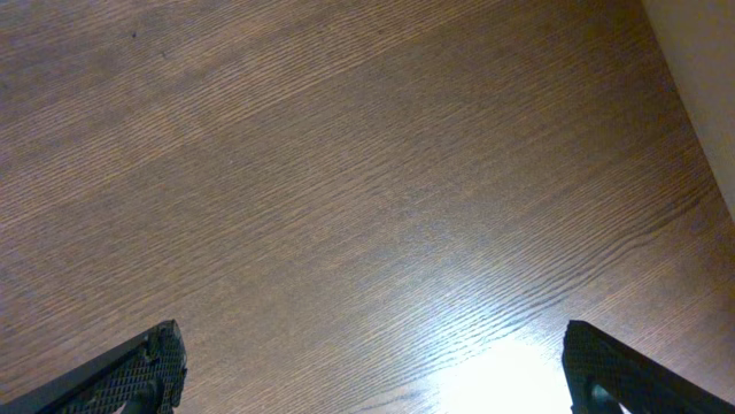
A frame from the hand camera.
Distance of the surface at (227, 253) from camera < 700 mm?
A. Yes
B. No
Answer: A
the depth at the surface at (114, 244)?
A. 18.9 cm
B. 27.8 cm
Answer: B
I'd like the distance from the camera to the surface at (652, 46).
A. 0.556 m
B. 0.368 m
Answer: B
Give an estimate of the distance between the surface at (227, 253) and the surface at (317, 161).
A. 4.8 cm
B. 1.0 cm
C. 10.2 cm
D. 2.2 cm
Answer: C
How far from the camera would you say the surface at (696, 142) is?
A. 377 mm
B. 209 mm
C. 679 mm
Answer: A
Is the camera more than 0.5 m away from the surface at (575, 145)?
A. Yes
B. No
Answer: B
